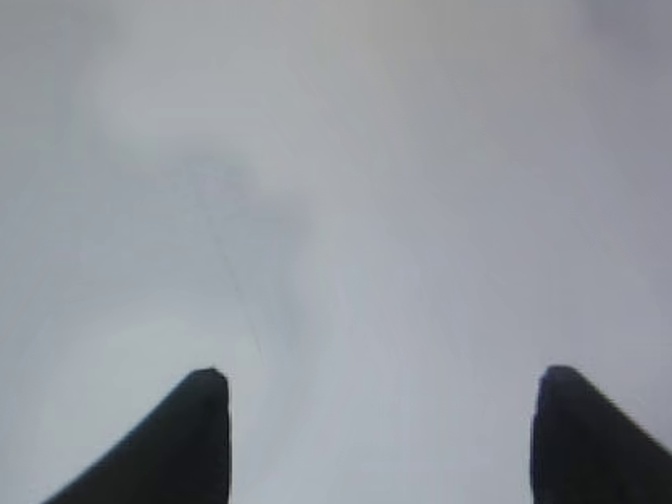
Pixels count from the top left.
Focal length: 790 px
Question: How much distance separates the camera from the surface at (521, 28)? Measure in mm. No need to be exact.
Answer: Roughly 341 mm.

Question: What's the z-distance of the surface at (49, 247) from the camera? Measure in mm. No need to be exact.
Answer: About 360 mm.

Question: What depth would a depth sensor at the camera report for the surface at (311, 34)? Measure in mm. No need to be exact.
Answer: That's 349 mm.

